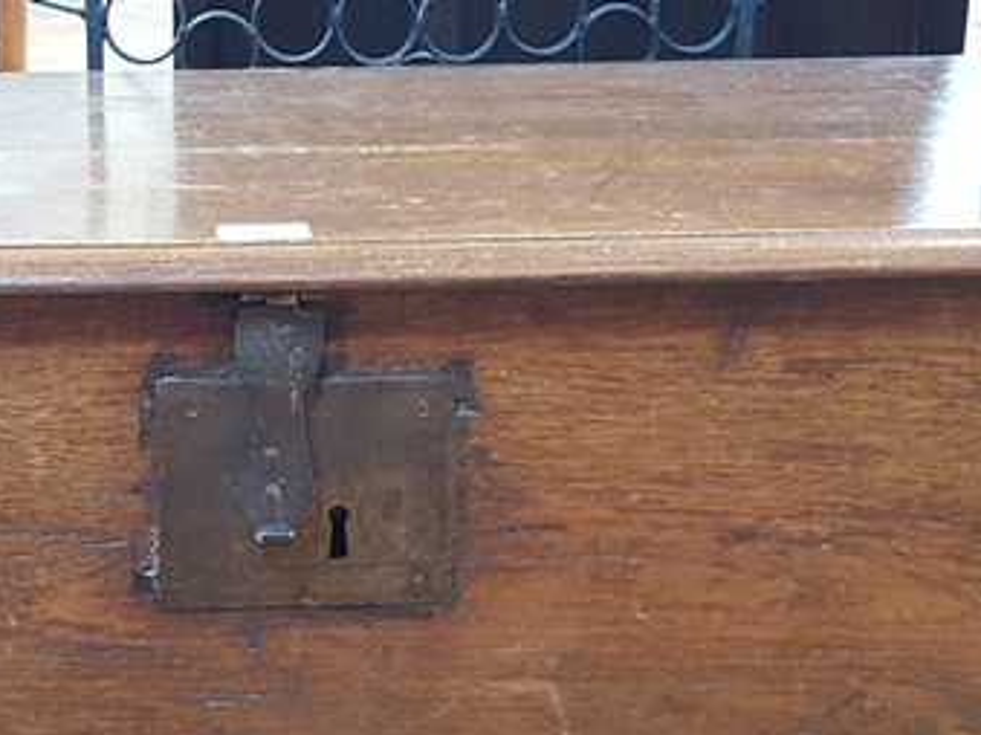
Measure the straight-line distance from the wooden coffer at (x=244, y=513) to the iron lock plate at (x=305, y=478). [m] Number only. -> 0.03
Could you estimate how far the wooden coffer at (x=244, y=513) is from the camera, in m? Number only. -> 1.81
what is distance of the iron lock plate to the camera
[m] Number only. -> 1.80
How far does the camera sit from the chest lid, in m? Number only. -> 1.89
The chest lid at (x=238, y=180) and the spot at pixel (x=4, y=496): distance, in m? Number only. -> 0.20
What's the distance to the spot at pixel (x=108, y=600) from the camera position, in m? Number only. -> 1.84
